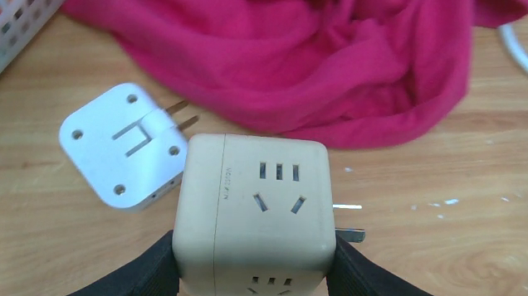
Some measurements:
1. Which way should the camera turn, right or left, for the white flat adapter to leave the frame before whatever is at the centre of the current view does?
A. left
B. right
B.
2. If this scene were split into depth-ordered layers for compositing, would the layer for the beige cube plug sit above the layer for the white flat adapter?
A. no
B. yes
B.
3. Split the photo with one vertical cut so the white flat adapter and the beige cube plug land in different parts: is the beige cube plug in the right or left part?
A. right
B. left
A.
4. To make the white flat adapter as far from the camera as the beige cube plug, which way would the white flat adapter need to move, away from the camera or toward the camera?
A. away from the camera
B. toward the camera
B.
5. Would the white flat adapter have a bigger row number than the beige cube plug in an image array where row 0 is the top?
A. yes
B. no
B.
